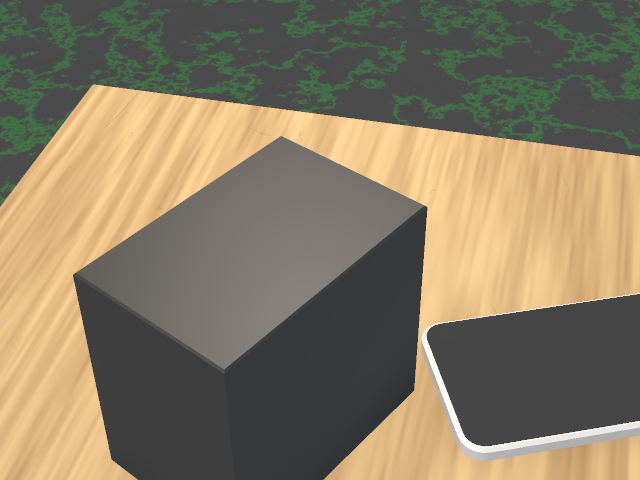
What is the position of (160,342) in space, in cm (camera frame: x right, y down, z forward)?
(-5.1, 3.3, 34.4)

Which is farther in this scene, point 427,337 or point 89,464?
point 427,337

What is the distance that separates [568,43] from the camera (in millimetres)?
2041

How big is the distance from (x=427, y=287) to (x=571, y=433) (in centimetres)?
10.5

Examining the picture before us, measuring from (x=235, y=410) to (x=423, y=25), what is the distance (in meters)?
1.83

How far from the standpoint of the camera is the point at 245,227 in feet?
1.24

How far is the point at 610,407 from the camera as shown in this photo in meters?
0.43

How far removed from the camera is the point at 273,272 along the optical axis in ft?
1.18

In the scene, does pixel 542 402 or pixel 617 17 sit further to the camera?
pixel 617 17

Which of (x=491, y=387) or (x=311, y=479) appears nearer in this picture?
(x=311, y=479)

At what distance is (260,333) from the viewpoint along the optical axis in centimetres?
33.8

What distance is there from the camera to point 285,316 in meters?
0.34

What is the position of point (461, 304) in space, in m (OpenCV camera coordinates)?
(0.064, 0.029, 0.491)

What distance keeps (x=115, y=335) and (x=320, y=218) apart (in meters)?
0.08

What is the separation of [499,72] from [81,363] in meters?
1.60

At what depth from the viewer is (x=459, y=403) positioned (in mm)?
435

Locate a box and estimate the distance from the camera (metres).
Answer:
(257, 322), 0.342 metres

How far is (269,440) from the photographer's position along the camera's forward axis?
36.7cm
